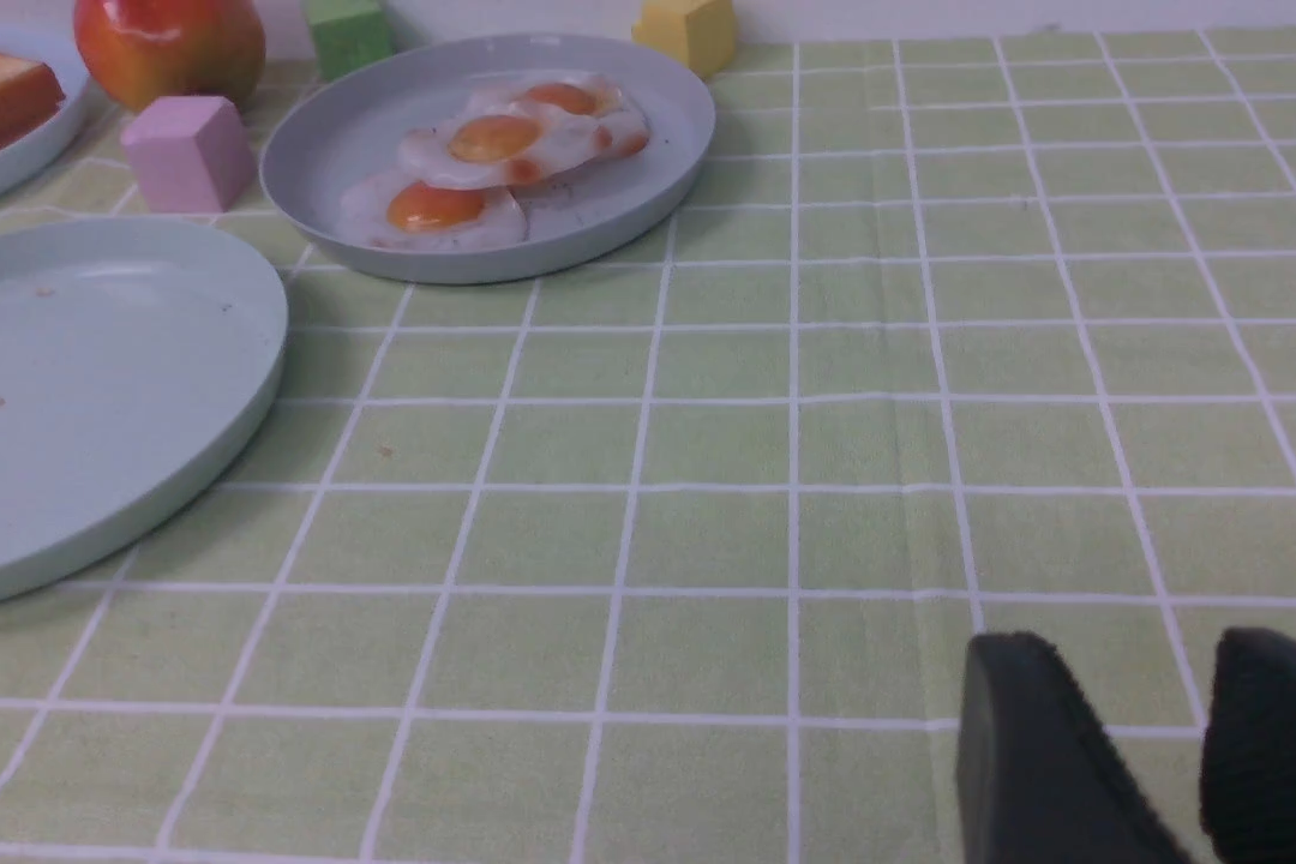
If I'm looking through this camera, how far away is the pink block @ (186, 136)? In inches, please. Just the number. 17.0
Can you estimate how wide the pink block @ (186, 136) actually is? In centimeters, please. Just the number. 4.6
